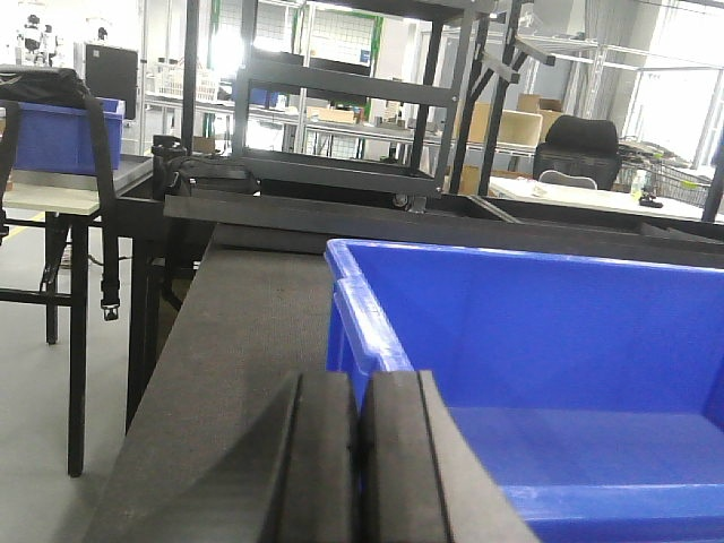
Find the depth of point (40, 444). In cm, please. About 167.0 centimetres
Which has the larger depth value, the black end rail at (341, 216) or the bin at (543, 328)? The black end rail
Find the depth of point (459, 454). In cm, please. About 8.6 centimetres
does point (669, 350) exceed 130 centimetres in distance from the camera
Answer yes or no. No
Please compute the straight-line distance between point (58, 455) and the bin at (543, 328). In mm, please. About 1577 millimetres
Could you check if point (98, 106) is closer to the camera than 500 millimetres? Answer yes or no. No
